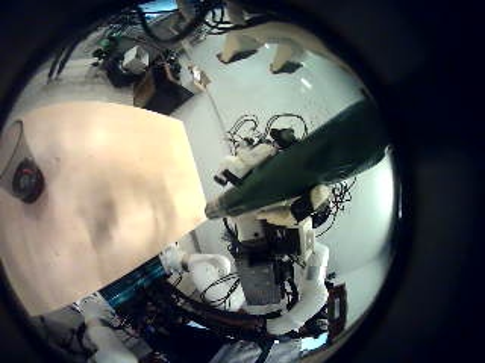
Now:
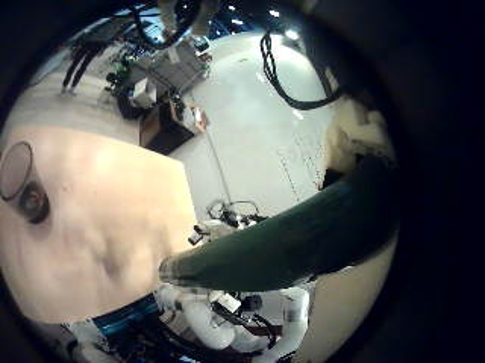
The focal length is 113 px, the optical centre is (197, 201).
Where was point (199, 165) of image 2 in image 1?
[200, 125]
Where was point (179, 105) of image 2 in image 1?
[175, 66]
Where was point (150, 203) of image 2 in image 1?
[150, 163]
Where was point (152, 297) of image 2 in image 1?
[158, 259]
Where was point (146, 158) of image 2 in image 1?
[142, 118]
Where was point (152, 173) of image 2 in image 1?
[149, 132]
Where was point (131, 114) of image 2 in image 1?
[122, 82]
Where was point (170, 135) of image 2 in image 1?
[167, 97]
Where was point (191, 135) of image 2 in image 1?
[191, 95]
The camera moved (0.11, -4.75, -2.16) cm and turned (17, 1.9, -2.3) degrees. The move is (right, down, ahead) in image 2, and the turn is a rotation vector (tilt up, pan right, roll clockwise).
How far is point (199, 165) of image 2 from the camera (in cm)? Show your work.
Same point in image 1: (200, 125)
Lens distortion: too large to triangulate
Depth ≈ 139.2 cm
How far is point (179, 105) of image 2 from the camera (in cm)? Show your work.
Same point in image 1: (175, 66)
Lens distortion: too large to triangulate
Depth ≈ 127.4 cm
